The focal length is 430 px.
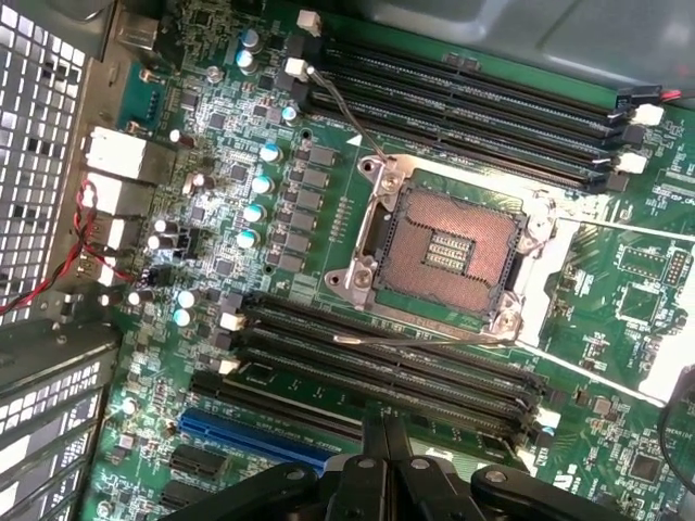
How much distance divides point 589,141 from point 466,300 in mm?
90

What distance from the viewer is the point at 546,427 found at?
0.19 metres

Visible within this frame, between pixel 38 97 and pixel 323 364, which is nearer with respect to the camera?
pixel 38 97

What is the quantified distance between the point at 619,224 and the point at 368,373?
0.444 feet

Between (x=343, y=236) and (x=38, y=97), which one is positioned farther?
(x=343, y=236)

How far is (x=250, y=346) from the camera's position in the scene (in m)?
0.20

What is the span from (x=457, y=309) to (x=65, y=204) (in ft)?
0.58

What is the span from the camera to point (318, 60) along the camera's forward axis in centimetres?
18.8

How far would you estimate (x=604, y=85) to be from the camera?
0.19 metres

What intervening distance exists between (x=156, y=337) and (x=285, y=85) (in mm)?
138

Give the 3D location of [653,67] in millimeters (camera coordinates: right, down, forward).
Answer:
(122, -79, 168)

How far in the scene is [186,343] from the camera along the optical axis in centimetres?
21.4

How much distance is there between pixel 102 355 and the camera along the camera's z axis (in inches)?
8.06

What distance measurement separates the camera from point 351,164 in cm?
20.2

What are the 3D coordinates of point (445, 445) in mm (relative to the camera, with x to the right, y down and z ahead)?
(42, 76, 180)

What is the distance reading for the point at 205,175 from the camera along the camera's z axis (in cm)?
19.8
